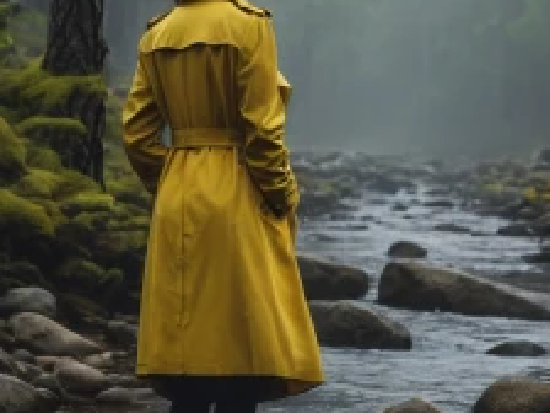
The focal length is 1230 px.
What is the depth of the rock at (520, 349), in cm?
808.6
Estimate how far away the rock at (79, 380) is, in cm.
625.4
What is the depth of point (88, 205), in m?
8.539
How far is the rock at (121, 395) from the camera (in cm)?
618.8
